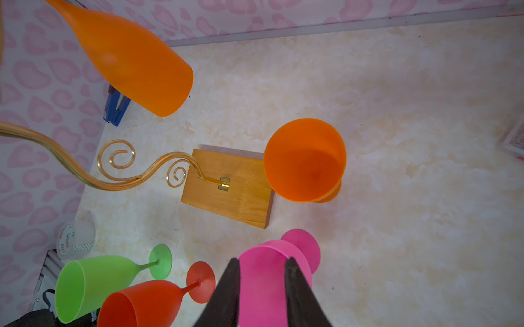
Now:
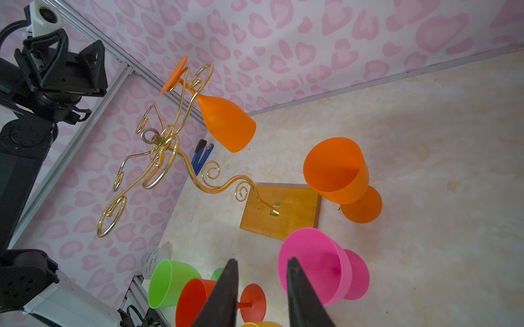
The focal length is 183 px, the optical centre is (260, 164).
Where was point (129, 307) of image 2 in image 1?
[47, 292]
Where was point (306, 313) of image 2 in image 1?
on the gripper
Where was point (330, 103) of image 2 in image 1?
[295, 46]
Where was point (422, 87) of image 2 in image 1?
[404, 43]
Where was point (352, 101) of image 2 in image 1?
[322, 47]
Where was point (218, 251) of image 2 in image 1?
[156, 224]
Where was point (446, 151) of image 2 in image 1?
[412, 131]
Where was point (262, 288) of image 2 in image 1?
[210, 265]
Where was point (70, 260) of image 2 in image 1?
out of view
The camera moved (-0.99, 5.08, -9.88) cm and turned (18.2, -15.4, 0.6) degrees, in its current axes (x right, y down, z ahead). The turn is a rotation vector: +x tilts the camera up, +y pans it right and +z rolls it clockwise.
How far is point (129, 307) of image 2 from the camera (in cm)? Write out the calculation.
Match in image 1: (47, 292)
Lens distortion: small, but non-square pixels can throw off triangulation
Depth ≈ 60.5 cm
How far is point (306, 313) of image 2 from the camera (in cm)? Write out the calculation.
Match in image 1: it moves with the camera, so can't triangulate
Depth ≈ 6.1 cm
